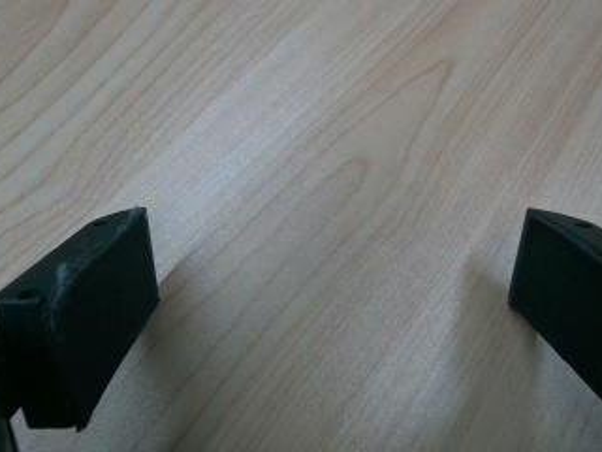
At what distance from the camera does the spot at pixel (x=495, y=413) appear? 88 mm.
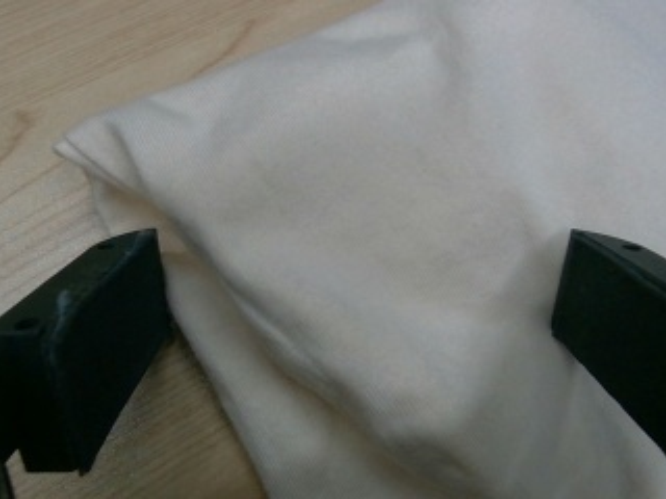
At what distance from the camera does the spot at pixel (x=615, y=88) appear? 113 mm.
